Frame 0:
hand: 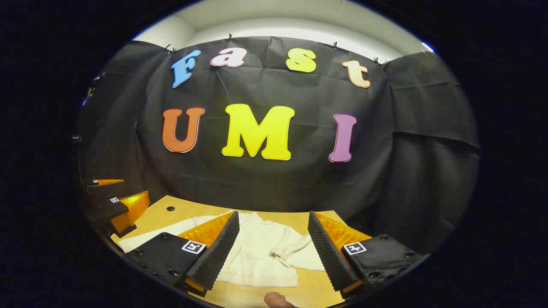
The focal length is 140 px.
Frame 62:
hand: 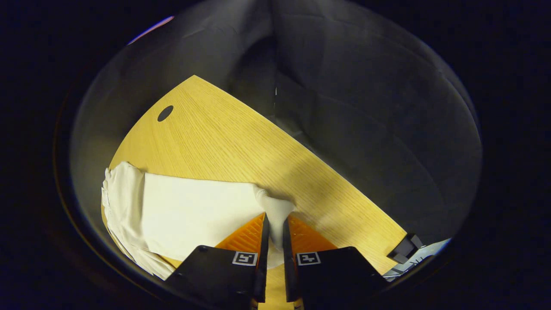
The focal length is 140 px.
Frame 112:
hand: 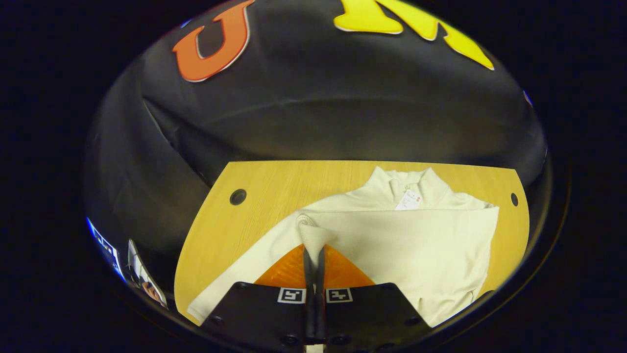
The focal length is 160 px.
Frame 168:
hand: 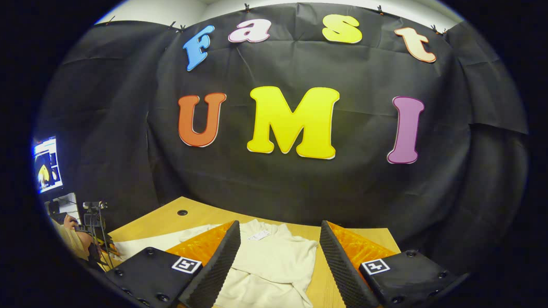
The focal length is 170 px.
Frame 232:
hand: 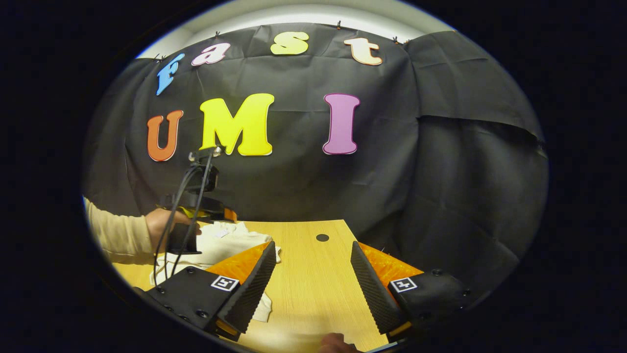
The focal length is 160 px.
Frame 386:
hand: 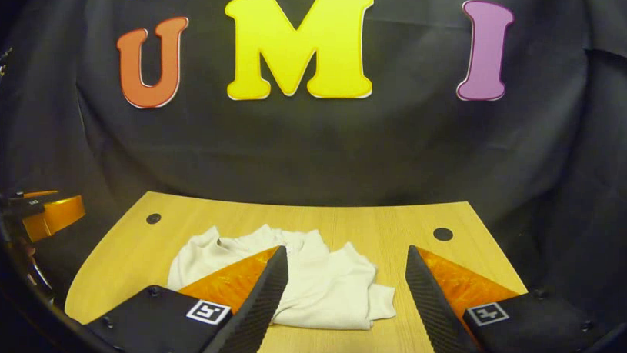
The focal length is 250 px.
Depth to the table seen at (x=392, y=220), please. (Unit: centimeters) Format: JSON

{"estimate_cm": 73.9}

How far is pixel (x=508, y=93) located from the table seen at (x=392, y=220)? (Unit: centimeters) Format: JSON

{"estimate_cm": 61.5}

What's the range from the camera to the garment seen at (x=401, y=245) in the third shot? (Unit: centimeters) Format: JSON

{"estimate_cm": 22.2}

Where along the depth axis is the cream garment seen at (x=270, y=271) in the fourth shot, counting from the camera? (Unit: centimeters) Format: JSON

{"estimate_cm": 45.0}

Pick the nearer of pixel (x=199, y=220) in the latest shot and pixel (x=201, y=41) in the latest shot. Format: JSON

{"estimate": "pixel (x=201, y=41) in the latest shot"}

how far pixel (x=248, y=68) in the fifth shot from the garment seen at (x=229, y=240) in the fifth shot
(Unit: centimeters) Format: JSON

{"estimate_cm": 110.4}

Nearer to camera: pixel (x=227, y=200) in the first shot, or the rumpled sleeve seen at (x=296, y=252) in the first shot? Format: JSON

{"estimate": "rumpled sleeve seen at (x=296, y=252) in the first shot"}

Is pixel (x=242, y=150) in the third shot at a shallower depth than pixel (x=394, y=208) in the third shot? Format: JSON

{"estimate": false}

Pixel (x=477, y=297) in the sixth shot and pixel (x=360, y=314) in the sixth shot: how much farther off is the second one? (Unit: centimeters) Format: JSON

{"estimate_cm": 33.8}

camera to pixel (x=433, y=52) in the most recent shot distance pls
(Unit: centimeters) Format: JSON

{"estimate_cm": 56.4}

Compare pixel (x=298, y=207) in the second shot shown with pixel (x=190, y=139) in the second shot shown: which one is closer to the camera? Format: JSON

{"estimate": "pixel (x=298, y=207) in the second shot shown"}

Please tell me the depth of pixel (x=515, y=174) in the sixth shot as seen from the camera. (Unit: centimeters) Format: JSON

{"estimate_cm": 69.4}

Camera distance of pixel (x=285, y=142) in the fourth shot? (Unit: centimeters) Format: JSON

{"estimate_cm": 85.0}

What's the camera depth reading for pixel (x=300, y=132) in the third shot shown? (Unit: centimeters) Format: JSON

{"estimate_cm": 36.4}

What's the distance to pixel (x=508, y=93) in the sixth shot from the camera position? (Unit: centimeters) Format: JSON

{"estimate_cm": 56.8}

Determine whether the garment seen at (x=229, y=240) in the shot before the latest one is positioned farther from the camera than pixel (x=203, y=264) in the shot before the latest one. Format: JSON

{"estimate": true}

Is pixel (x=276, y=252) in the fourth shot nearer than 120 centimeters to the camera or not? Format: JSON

{"estimate": true}

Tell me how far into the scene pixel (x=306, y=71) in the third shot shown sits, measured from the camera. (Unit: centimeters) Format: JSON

{"estimate_cm": 23.0}

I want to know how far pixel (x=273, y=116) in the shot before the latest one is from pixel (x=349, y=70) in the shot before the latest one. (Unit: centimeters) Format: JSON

{"estimate_cm": 61.0}

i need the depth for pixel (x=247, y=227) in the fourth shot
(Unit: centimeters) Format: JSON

{"estimate_cm": 74.3}

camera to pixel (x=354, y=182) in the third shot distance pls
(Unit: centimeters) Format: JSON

{"estimate_cm": 35.6}

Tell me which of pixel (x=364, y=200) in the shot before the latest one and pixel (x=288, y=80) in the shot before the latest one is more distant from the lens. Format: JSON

{"estimate": "pixel (x=364, y=200) in the shot before the latest one"}

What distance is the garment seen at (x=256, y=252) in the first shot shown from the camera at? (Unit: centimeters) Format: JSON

{"estimate_cm": 45.0}

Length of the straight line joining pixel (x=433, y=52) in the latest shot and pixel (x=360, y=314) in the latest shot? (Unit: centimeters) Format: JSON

{"estimate_cm": 77.7}

